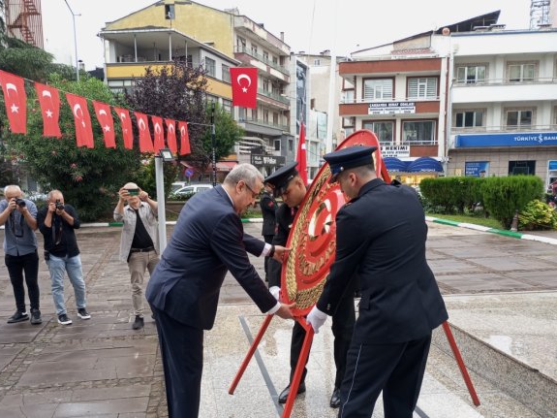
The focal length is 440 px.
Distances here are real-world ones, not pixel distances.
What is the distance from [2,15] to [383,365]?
1350 inches

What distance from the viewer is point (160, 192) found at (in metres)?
5.69

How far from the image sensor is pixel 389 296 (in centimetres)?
235

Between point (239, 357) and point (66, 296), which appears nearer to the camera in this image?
point (239, 357)

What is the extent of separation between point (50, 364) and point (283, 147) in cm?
4565

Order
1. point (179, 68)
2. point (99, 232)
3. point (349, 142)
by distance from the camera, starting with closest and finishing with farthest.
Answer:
point (349, 142), point (99, 232), point (179, 68)

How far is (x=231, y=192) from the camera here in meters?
2.80

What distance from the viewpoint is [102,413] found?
3.46 meters

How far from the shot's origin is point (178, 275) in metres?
2.65

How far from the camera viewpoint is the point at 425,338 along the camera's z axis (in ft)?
8.24

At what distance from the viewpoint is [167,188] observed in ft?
62.8

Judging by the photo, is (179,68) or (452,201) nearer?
(452,201)

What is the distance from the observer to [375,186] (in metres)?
2.45

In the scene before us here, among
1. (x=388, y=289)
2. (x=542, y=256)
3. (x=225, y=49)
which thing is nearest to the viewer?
(x=388, y=289)

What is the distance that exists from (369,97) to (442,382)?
30891 mm

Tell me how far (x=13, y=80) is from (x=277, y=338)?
5.49 metres

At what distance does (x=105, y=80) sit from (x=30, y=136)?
19.0 metres

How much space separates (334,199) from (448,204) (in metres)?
17.1

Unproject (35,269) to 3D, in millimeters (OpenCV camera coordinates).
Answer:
(-3223, 796, 5704)

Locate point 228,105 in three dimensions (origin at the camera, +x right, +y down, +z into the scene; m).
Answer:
(-4.37, -8.96, 38.15)

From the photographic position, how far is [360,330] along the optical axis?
2405 millimetres

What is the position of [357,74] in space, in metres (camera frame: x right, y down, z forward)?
(5.63, -9.60, 31.99)
